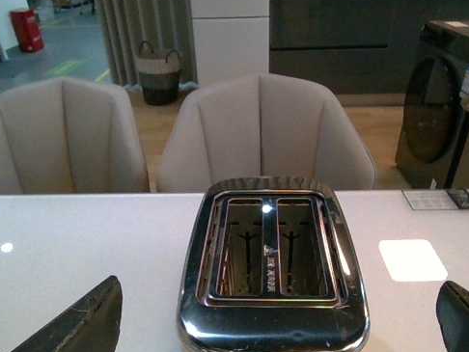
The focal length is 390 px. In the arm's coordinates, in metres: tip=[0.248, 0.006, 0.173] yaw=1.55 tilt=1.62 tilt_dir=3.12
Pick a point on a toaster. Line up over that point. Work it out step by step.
Toaster: pixel (271, 302)
Where the gripper would land: below the image
Gap right in the image: about 0.006 m
Gap up in the image: about 0.148 m
Image right, in the arm's axes = (cos(yaw), sin(yaw)) = (cos(1.55), sin(1.55)) = (0.021, 1.000)
Image up, in the arm's axes = (-sin(yaw), cos(yaw)) = (-1.000, 0.021)
Move = gap right * image right + gap up * image up = 0.006 * (0.021, 1.000) + 0.148 * (-1.000, 0.021) = (-0.148, 0.009) m
Goal = tip + move = (0.248, 0.006) + (-0.148, 0.009) = (0.100, 0.015) m
Distance to move = sqrt((-0.148)^2 + 0.009^2) = 0.148 m
Lined up already (within 0.02 m)? 0.148 >= 0.02, so no
